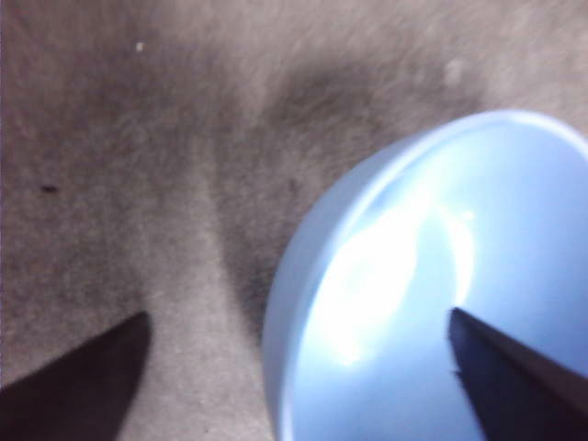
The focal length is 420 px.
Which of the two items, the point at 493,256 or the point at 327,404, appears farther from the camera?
the point at 493,256

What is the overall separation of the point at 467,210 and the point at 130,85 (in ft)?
0.405

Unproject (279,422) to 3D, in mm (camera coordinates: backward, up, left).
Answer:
(-91, -44, 5)

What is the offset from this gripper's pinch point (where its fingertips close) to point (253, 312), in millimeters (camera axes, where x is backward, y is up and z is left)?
(-23, -3, 18)

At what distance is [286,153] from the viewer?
14.3 cm

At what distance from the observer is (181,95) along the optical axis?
12.6 cm

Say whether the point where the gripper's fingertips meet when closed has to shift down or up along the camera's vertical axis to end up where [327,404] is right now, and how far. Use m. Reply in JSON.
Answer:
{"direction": "down", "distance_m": 0.033}

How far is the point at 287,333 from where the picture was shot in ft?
0.294

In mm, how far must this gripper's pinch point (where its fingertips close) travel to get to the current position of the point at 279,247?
32

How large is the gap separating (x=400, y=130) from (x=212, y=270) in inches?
3.47

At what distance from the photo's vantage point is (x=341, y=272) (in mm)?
147

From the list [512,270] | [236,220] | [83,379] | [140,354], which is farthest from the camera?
[512,270]

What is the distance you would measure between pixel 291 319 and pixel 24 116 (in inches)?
3.47

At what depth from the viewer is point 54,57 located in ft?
0.363

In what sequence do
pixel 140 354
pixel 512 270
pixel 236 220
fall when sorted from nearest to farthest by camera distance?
pixel 140 354
pixel 236 220
pixel 512 270

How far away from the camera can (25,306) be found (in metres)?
0.116

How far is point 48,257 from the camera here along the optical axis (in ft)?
0.383

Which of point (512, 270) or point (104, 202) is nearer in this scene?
point (104, 202)

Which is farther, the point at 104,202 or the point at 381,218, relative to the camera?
the point at 381,218

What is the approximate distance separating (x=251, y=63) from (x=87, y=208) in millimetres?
66

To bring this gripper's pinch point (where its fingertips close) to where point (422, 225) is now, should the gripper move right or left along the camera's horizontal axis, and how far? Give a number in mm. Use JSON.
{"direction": "right", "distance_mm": 45}

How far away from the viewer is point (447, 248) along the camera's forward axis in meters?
0.164

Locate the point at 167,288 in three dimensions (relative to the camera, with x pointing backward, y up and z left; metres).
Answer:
(-0.132, -0.022, 0.042)

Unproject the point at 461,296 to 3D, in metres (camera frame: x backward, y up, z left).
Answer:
(-0.170, -0.031, -0.065)

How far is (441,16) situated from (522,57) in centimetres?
4.8

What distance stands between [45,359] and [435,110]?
0.159 meters

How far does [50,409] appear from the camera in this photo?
81 mm
